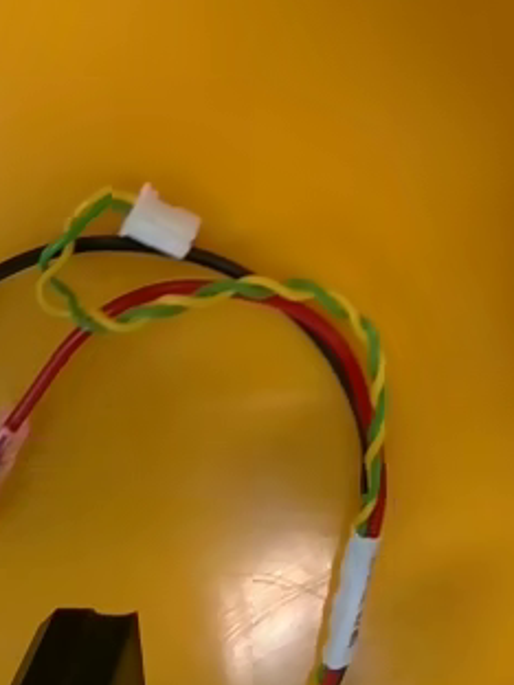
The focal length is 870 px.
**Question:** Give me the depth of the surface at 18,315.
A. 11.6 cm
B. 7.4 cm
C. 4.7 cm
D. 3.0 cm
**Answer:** A

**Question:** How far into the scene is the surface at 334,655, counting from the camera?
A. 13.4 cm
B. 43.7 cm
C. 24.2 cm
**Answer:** A

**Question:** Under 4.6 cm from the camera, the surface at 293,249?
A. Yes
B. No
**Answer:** B

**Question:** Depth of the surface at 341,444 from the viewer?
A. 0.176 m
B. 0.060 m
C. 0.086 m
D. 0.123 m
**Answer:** D

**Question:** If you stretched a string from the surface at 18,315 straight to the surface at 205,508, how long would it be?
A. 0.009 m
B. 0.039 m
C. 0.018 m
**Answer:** B

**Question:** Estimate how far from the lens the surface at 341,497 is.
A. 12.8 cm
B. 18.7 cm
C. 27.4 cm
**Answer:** A

